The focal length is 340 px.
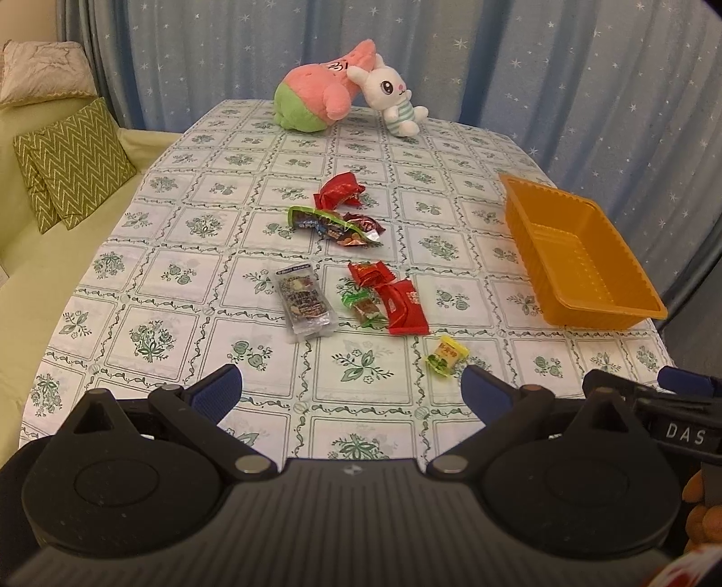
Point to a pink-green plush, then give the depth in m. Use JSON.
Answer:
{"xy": [316, 97], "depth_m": 0.541}

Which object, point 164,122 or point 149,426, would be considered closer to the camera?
point 149,426

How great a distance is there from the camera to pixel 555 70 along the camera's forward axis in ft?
2.228

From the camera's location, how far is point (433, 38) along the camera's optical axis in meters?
0.680

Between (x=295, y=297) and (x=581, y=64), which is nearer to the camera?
(x=295, y=297)

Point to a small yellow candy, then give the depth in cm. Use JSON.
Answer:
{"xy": [446, 356], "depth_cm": 29.8}

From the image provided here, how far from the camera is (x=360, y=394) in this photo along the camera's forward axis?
0.276m

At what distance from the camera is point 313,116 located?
0.564 m

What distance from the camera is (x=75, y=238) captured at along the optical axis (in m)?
0.815

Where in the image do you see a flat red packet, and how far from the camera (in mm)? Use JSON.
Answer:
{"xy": [403, 307], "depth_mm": 317}

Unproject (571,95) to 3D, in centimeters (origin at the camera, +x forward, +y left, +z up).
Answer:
(71.5, -64.4, 55.7)

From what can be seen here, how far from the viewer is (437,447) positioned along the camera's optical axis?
9.74 inches

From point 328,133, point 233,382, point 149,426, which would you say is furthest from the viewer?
point 328,133

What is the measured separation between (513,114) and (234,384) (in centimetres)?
100.3

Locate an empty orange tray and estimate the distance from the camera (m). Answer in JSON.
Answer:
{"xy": [582, 260], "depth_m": 0.456}

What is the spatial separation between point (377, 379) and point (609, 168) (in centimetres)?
100.8

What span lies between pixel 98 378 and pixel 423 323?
321 mm

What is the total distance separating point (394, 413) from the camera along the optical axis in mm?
267

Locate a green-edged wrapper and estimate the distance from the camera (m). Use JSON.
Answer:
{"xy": [332, 226], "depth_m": 0.385}

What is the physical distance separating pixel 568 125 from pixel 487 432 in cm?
106.2

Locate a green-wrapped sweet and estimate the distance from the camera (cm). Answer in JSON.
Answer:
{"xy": [363, 308], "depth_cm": 32.3}

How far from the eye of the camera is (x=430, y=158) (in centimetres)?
59.6

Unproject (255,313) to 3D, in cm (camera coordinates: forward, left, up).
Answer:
(31.8, 9.3, -2.7)
